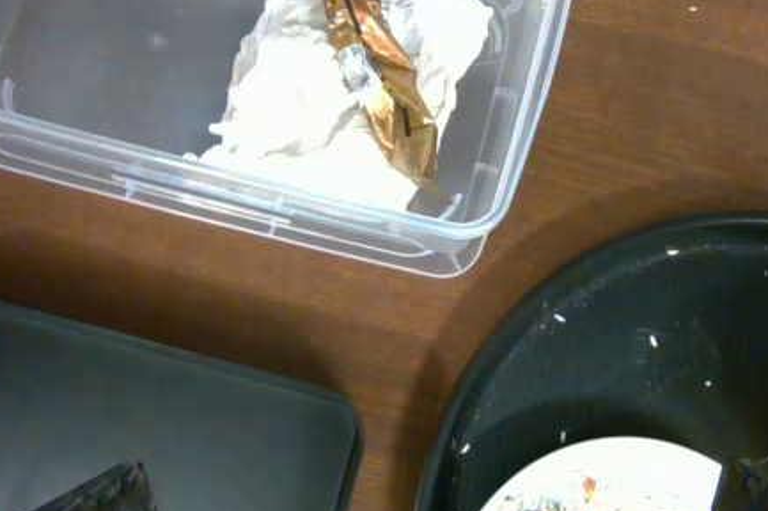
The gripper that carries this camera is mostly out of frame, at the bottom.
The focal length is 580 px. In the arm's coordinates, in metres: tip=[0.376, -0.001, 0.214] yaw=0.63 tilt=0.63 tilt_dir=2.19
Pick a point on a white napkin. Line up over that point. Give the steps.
White napkin: pixel (297, 110)
Where the gripper would land: (433, 419)
Error right in the image ≈ -0.074 m
Error up in the image ≈ 0.163 m
Image right, in the arm's axes = (cos(yaw), sin(yaw)) = (cos(0.63), sin(0.63)) = (0.808, 0.589)
Image up, in the arm's axes = (-sin(yaw), cos(yaw)) = (-0.589, 0.808)
Move = error right × image right + error up × image up = -0.074 × (0.808, 0.589) + 0.163 × (-0.589, 0.808) = (-0.156, 0.088) m
Goal = tip + move = (0.376, -0.001) + (-0.156, 0.088) = (0.220, 0.087) m
Length of the move = √((-0.156)² + 0.088²) = 0.179 m
Lined up before the move (within 0.02 m)? 0.179 ≥ 0.02, so no
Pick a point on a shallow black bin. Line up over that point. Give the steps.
Shallow black bin: pixel (100, 430)
Where the gripper would land: (433, 419)
Error right in the image ≈ -0.179 m
Error up in the image ≈ -0.008 m
Image right, in the arm's axes = (cos(yaw), sin(yaw)) = (cos(0.63), sin(0.63)) = (0.808, 0.589)
Image up, in the arm's axes = (-sin(yaw), cos(yaw)) = (-0.589, 0.808)
Move = error right × image right + error up × image up = -0.179 × (0.808, 0.589) + (-0.008) × (-0.589, 0.808) = (-0.140, -0.112) m
Goal = tip + move = (0.376, -0.001) + (-0.140, -0.112) = (0.236, -0.113) m
Length of the move = √((-0.140)² + (-0.112)²) = 0.179 m
Lined up before the move (within 0.02 m)? 0.179 ≥ 0.02, so no
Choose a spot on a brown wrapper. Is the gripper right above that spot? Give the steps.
Brown wrapper: pixel (376, 64)
Where the gripper would land: (433, 419)
Error right in the image ≈ -0.030 m
Error up in the image ≈ 0.181 m
Image right, in the arm's axes = (cos(yaw), sin(yaw)) = (cos(0.63), sin(0.63)) = (0.808, 0.589)
Image up, in the arm's axes = (-sin(yaw), cos(yaw)) = (-0.589, 0.808)
Move = error right × image right + error up × image up = -0.030 × (0.808, 0.589) + 0.181 × (-0.589, 0.808) = (-0.131, 0.129) m
Goal = tip + move = (0.376, -0.001) + (-0.131, 0.129) = (0.245, 0.128) m
Length of the move = √((-0.131)² + 0.129²) = 0.184 m
Lined up (within 0.02 m)? 0.184 ≥ 0.02, so no
